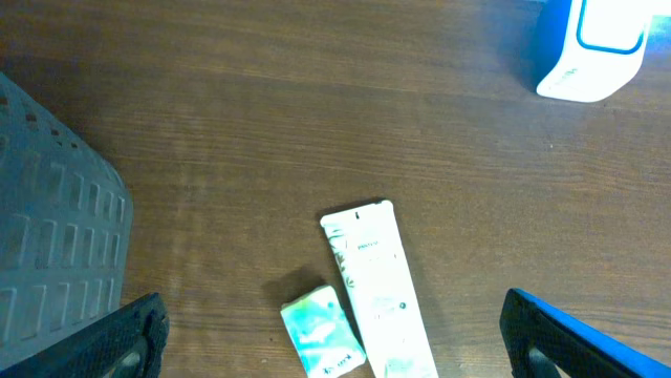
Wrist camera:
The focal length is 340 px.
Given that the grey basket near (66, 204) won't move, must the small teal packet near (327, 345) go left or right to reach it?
Left
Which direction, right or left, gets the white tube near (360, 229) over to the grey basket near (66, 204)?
Left
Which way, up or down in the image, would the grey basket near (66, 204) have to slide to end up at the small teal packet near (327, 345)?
Down
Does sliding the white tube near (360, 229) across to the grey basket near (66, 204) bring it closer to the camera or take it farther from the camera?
Closer
